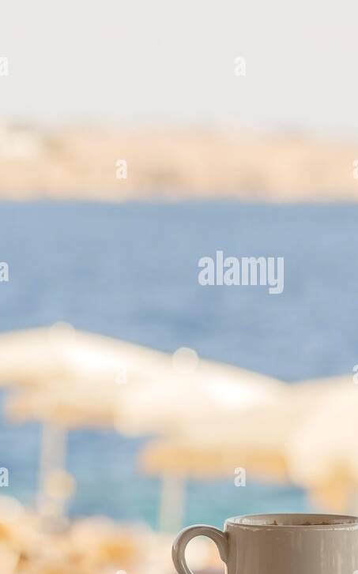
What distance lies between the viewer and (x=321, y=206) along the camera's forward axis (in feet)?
64.1

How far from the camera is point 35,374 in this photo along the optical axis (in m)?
7.22

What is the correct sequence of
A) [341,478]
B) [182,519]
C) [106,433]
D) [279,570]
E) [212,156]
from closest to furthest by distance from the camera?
1. [279,570]
2. [341,478]
3. [182,519]
4. [106,433]
5. [212,156]

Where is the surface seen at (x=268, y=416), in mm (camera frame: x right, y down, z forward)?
(329, 478, 5582)

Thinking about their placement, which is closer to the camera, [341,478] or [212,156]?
[341,478]

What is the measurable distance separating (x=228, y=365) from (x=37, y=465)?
298 centimetres

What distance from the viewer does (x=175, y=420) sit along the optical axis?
20.2 ft

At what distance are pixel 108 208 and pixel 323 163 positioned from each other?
4962 mm

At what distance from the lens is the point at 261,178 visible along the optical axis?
51.4 feet

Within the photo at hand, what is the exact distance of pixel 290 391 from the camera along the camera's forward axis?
19.5 ft

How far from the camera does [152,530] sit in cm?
1051

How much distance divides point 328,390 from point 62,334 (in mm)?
2211

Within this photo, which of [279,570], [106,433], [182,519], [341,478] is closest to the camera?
[279,570]

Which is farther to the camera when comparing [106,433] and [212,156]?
[212,156]

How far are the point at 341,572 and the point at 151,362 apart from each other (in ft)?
19.8

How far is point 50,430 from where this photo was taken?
11856 mm

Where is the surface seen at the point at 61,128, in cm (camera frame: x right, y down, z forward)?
(-122, -165, 1587)

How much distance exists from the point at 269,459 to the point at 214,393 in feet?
3.04

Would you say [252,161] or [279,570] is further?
[252,161]

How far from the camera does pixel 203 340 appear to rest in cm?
1584

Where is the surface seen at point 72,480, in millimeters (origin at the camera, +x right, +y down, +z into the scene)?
(-844, 1533, 12031)

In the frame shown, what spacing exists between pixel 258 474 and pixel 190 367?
1.05 metres

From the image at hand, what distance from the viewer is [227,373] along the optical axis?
667 cm
